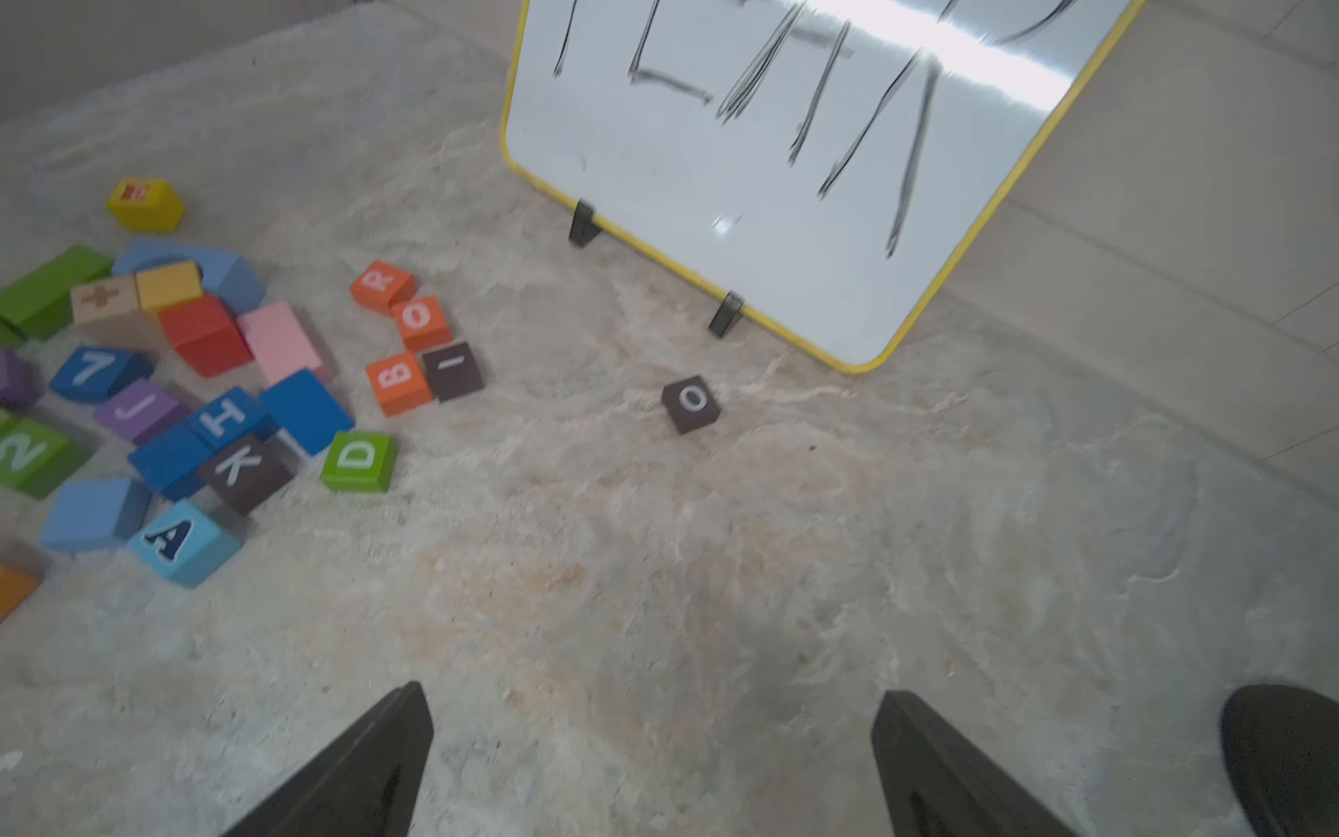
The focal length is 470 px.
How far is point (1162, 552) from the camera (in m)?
0.337
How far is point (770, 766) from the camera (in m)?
0.238
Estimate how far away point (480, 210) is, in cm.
40.8
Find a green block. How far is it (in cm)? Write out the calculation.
Location: (360, 460)
Endpoints: (356, 491), (361, 432)
Span in pixels = sqrt((361 - 356)^2 + (491 - 432)^2) = 59 px
Physical span ≈ 3.2 cm
Distance = focal length * physical span / span in pixels = 470 * 3.2 / 59 = 25.5 cm
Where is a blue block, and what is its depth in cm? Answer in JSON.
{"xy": [183, 545], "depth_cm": 23.0}
